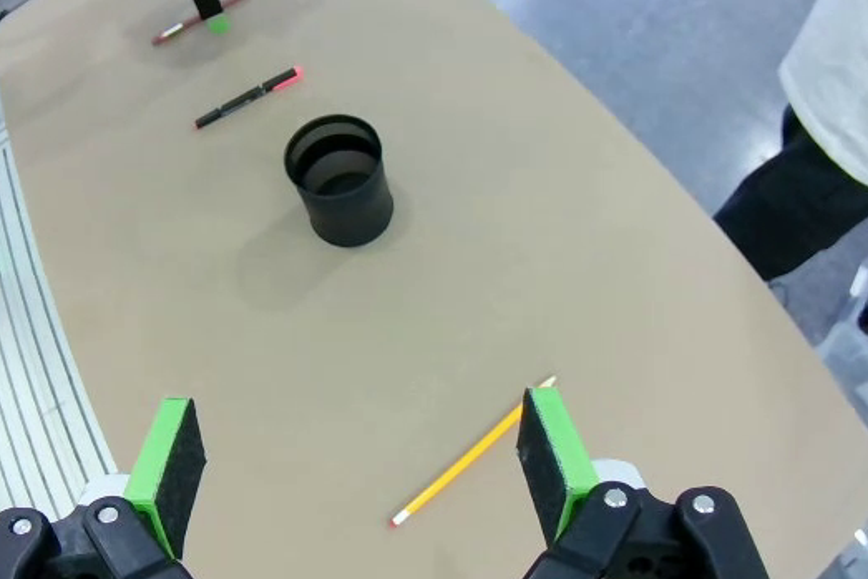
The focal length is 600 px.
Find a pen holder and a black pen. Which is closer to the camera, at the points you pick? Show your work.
Pen holder: at (334, 156), depth: about 55.4 cm
Black pen: at (289, 77), depth: about 66.0 cm
Depths: 55.4 < 66.0
Closer: pen holder
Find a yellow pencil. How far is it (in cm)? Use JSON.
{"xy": [443, 480], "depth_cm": 45.6}
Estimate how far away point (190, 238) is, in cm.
59.7
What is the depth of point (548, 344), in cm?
49.5
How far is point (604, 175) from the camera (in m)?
0.554
